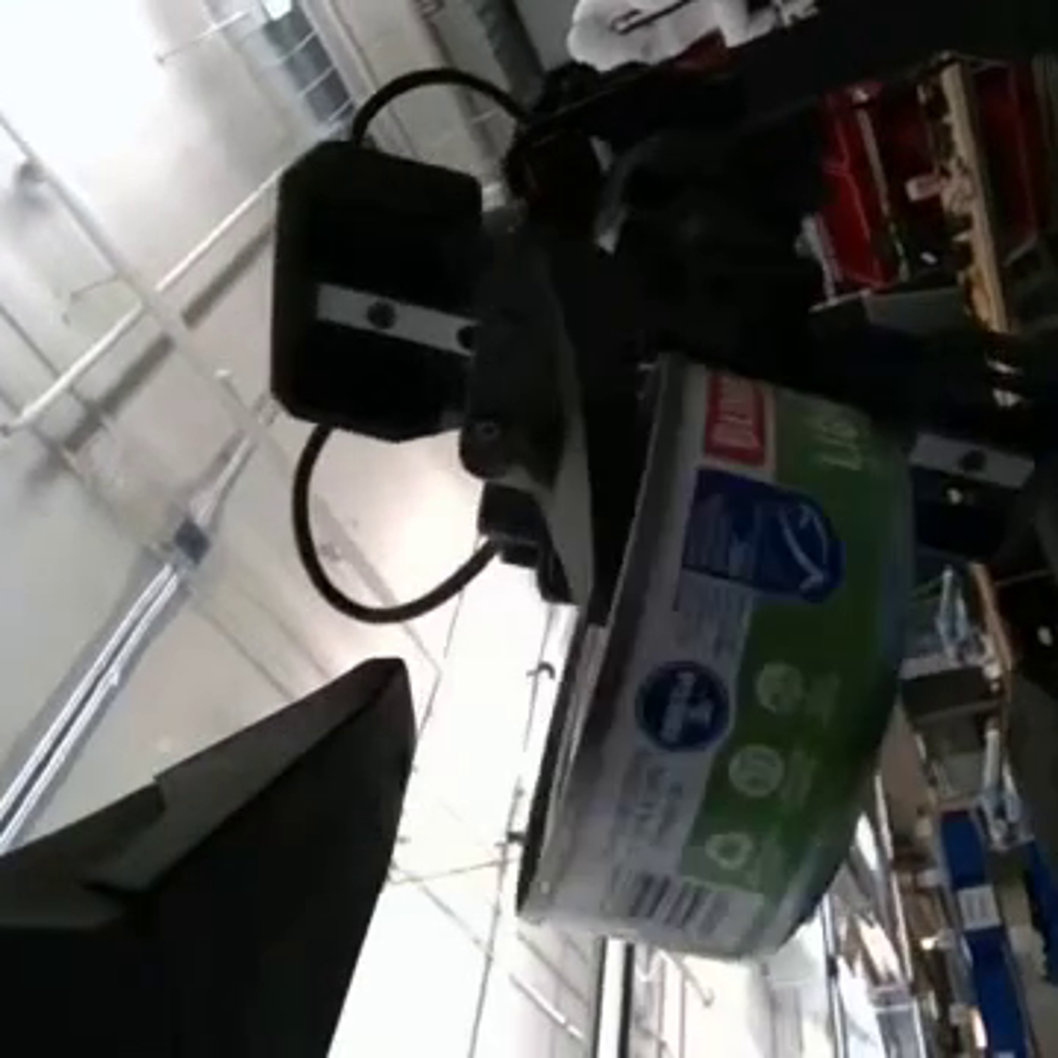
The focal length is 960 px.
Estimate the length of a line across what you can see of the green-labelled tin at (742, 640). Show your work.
Physical span ≈ 7.2 cm
Endpoints: (658, 944), (810, 398)
Span in the image = √((810 − 658)² + (944 − 398)²) = 567 px
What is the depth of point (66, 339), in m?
2.469
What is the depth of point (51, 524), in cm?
233.8
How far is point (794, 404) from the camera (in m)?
0.125
